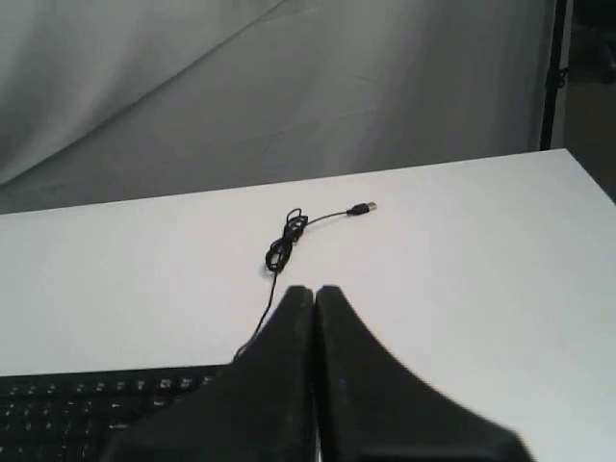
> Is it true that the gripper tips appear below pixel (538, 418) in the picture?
No.
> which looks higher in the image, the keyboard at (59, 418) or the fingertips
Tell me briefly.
In the image, the fingertips appear higher than the keyboard at (59, 418).
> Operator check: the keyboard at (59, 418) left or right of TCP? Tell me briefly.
Left!
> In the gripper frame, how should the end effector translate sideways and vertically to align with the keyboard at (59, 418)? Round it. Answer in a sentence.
Go 21 cm to the left and 23 cm down.
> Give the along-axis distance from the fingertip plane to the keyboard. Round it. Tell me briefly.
22 cm or so.
